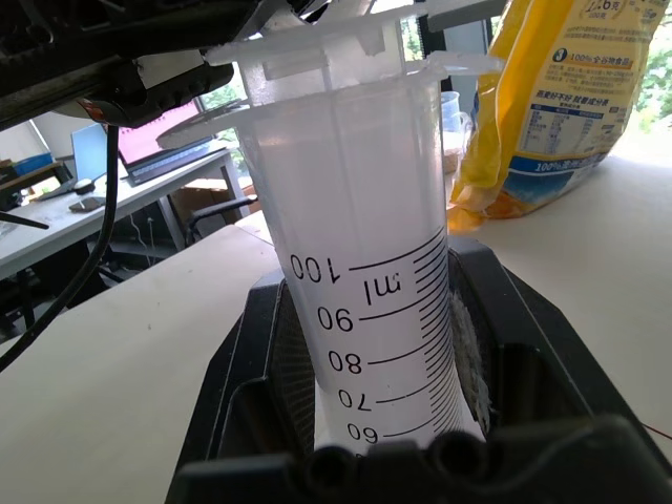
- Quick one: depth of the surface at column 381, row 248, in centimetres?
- 6.8 cm
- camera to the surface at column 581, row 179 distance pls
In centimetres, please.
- 39.0 cm
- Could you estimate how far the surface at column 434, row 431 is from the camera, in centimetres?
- 8.5 cm
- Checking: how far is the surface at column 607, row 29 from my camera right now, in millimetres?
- 293 mm
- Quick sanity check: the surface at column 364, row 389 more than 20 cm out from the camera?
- no
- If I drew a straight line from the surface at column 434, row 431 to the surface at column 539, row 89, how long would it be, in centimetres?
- 32.4 cm
